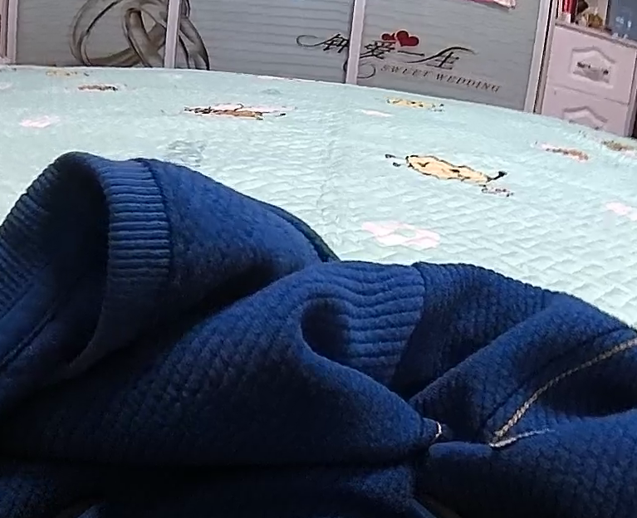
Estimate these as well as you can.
how far between the point at 12,90 and the point at 476,383
Answer in centimeters. Just the number.
102.4

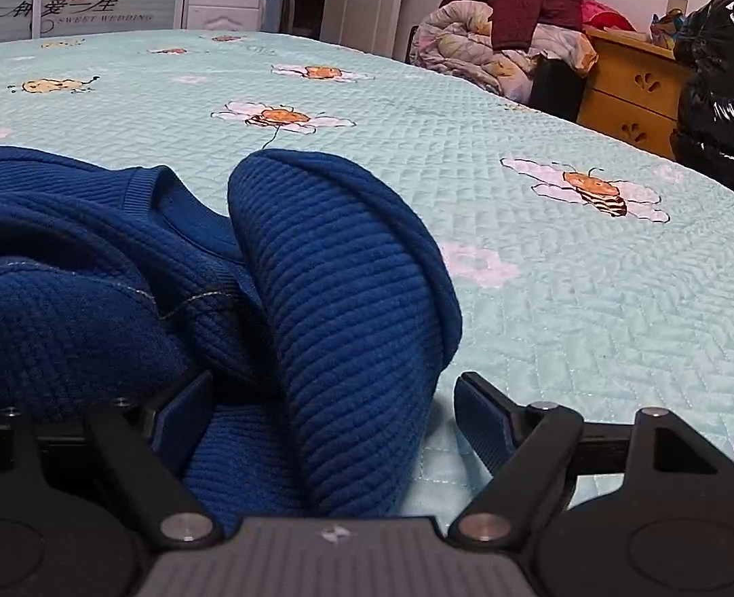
how far between the point at 500,244 and the point at 150,89
Answer in centimeters. Just the number.
51.4

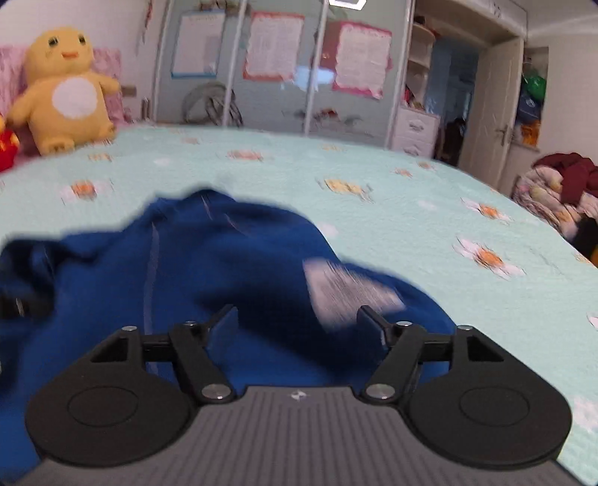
how far between the point at 210,410 and the point at 526,283
Answer in centimeters. Just the number.
50.7

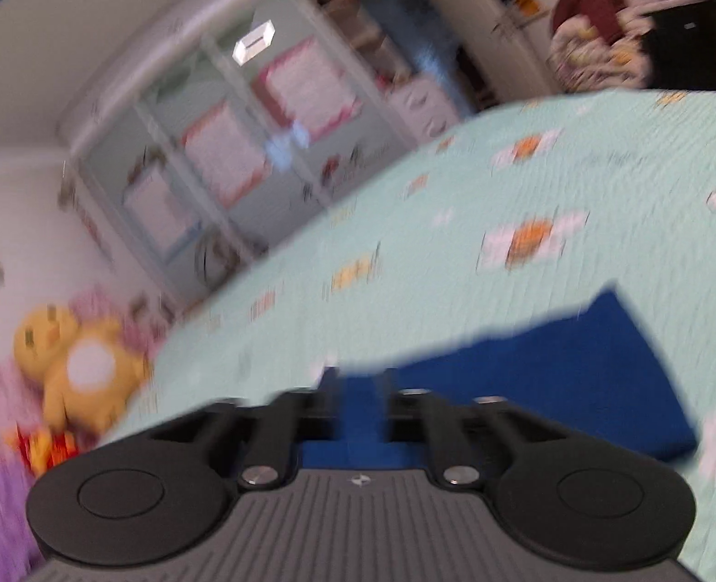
how far between the point at 505,227 and the point at 136,165
Answer in centimeters. Just the number.
252.2

